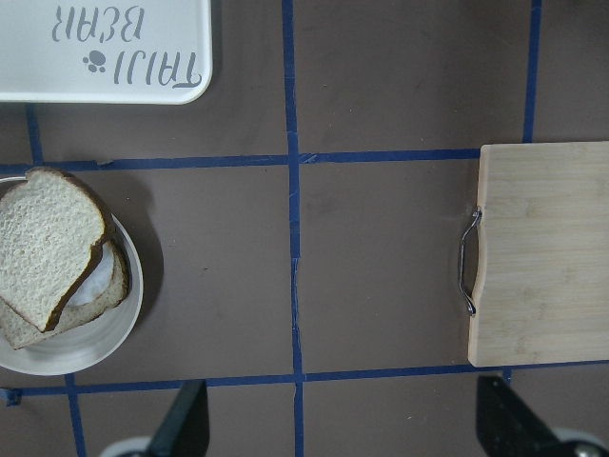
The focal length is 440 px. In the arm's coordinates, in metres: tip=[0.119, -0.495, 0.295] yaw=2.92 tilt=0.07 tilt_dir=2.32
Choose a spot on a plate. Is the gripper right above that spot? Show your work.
Plate: pixel (72, 351)
Going straight down, the gripper lands at: (301, 241)
Error right in the picture ≈ -0.237 m
Error up in the picture ≈ -0.107 m
Picture right, in the arm's axes = (cos(yaw), sin(yaw)) = (cos(2.92), sin(2.92)) = (-0.976, 0.220)
Picture up, in the arm's axes = (-sin(yaw), cos(yaw)) = (-0.220, -0.976)
Move = error right · picture right + error up · picture up = -0.237 · (-0.976, 0.220) + (-0.107) · (-0.220, -0.976) = (0.255, 0.052) m
Target = tip + move = (0.119, -0.495) + (0.255, 0.052) = (0.374, -0.443) m
Length of the move = √(0.255² + 0.052²) = 0.260 m
Lined up (within 0.02 m)? 0.260 ≥ 0.02, so no
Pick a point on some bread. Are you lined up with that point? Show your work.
Bread: pixel (55, 224)
Going straight down, the gripper lands at: (301, 241)
Error right in the picture ≈ -0.221 m
Error up in the picture ≈ 0.030 m
Picture right, in the arm's axes = (cos(yaw), sin(yaw)) = (cos(2.92), sin(2.92)) = (-0.976, 0.220)
Picture up, in the arm's axes = (-sin(yaw), cos(yaw)) = (-0.220, -0.976)
Move = error right · picture right + error up · picture up = -0.221 · (-0.976, 0.220) + 0.030 · (-0.220, -0.976) = (0.209, -0.078) m
Target = tip + move = (0.119, -0.495) + (0.209, -0.078) = (0.328, -0.573) m
Length of the move = √(0.209² + (-0.078)²) = 0.223 m
Lined up (within 0.02 m)? 0.223 ≥ 0.02, so no
